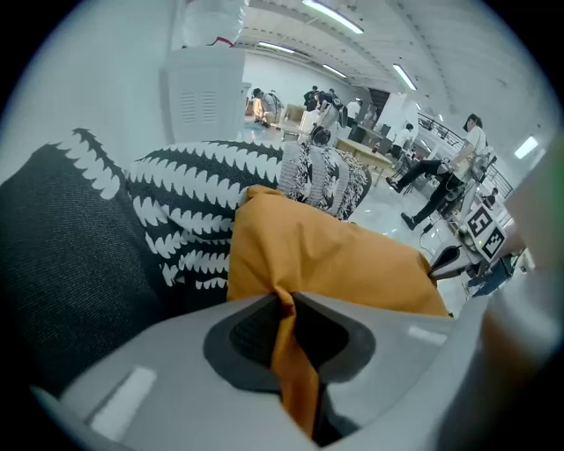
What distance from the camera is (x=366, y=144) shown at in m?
3.16

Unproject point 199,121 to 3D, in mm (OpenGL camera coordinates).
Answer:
(-318, 404, -377)

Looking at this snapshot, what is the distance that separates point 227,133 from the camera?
1.520ft

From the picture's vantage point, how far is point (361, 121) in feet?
9.39

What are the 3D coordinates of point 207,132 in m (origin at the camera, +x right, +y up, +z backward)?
(-0.304, 0.381, -0.427)

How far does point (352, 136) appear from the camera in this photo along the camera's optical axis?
305.0 cm

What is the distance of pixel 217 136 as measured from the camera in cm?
45.4

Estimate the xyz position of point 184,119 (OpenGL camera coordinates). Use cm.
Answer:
(-36.6, 40.0, -34.4)

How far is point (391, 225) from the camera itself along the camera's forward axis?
64.42 inches

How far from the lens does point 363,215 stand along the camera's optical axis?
5.215 ft

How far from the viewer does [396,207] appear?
206.5 cm

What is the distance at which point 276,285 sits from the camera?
10.4cm
